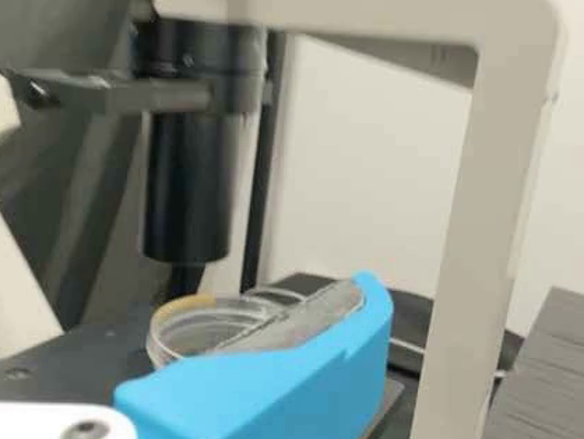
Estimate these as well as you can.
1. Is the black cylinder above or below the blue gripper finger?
above it
2. What is the distance between the camera and point x=443, y=270 in metres? Roughly is fine.
0.23
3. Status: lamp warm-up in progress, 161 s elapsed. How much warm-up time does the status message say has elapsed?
The lamp has been warming up for 161 s.
4. Report the depth value at point x=157, y=204. (in metres) Roughly is fine.
0.27
5. Find the depth of the dish at x=204, y=330. (in metres) Roughly is fine.
0.37
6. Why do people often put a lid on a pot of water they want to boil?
A lid keeps the heat in, so the water boils faster.
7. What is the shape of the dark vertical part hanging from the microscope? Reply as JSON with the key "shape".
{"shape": "cylinder"}
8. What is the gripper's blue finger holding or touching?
a clear dish
9. Identify the one closer to the camera: point x=443, y=386 or point x=21, y=350.
point x=443, y=386
